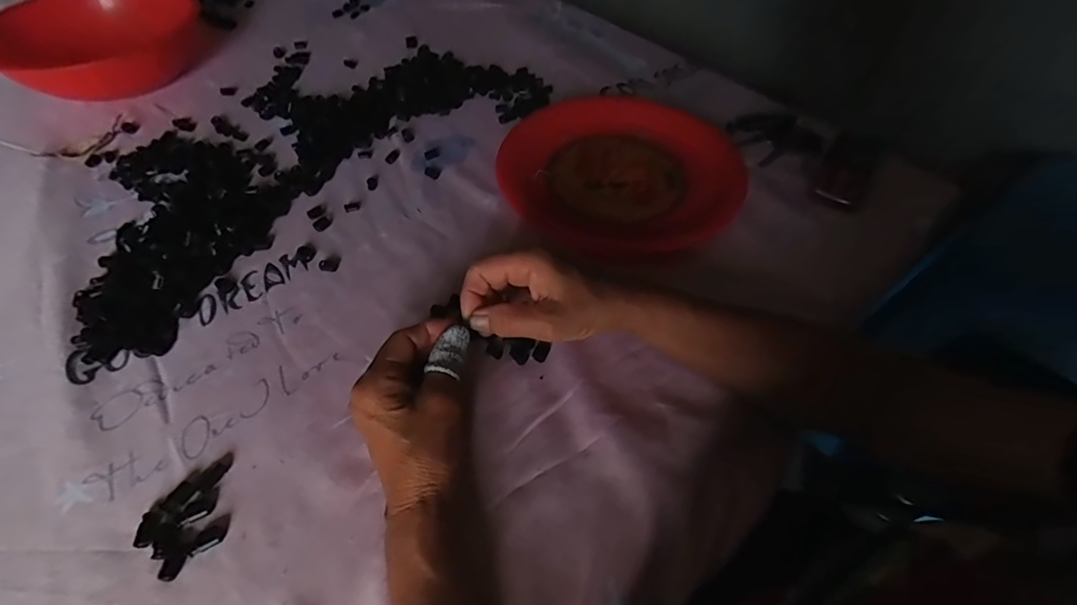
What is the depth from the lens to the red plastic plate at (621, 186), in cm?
54.6
